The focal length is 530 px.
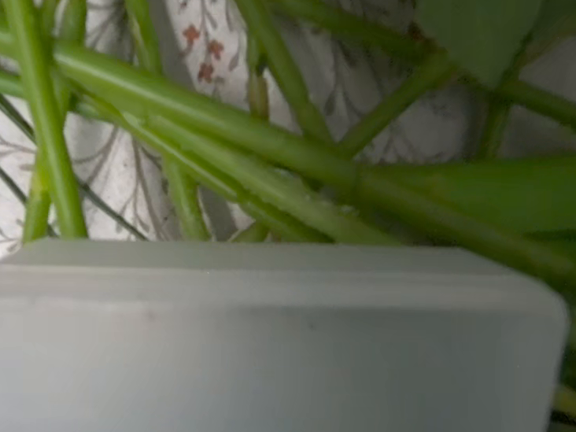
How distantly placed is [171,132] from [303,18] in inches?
1.92

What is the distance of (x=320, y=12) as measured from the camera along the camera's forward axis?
13.3cm

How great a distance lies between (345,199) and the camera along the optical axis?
108mm

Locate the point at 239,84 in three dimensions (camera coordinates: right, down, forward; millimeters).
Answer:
(-12, -29, 133)

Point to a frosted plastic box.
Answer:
(255,426)

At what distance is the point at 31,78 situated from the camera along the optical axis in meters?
0.094

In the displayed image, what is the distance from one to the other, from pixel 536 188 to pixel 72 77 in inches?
3.84

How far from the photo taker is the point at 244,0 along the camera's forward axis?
11.8cm

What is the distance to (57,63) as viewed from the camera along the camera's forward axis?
9.8cm

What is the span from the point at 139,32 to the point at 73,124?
0.025 m

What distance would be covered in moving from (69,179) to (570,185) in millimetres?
105

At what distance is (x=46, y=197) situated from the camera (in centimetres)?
11.3

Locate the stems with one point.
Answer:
(174,77)

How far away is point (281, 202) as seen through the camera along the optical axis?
0.339 feet

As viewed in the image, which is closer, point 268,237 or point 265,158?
point 265,158

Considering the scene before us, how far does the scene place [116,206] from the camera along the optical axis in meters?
0.125

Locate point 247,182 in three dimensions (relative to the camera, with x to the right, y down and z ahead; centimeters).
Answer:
(-0.8, -0.5, 10.4)
